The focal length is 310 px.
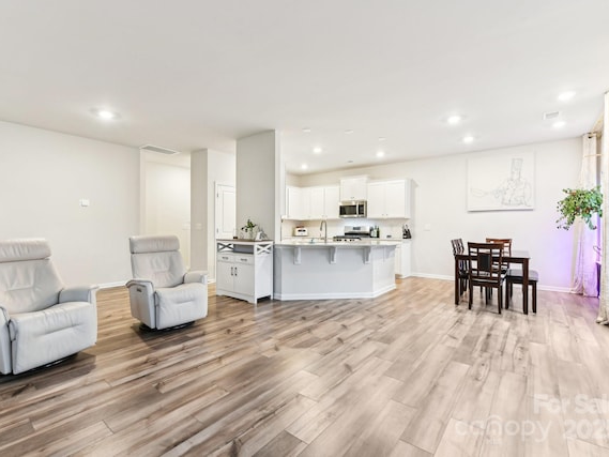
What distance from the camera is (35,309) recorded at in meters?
2.91

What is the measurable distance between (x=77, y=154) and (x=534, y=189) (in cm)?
834

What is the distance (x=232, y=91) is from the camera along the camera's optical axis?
12.1 feet

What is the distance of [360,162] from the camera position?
7.59 metres

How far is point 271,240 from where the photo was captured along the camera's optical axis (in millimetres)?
5042

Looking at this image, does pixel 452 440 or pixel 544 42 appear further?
pixel 544 42

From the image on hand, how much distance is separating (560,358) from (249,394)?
273 centimetres

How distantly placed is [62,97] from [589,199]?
6832 millimetres

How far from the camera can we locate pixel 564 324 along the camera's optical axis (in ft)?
12.1

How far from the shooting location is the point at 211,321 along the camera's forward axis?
3.82 m

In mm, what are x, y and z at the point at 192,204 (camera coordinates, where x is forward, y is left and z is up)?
(6611, 2402, 502)

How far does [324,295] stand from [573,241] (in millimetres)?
4517

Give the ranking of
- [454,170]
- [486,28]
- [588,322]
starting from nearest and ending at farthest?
[486,28], [588,322], [454,170]

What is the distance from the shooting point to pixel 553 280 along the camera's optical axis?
5.71 m

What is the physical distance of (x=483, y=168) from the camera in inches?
250

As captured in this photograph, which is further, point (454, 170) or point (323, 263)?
point (454, 170)

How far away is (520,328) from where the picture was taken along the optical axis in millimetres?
3597

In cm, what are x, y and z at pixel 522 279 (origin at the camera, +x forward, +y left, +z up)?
(420, -293, -69)

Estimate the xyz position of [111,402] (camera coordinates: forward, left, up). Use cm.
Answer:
(206, 129, -116)

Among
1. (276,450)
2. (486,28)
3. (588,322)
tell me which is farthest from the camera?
(588,322)

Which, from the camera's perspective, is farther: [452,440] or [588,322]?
[588,322]

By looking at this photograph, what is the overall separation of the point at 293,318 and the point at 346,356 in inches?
49.6

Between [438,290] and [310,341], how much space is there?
3423mm
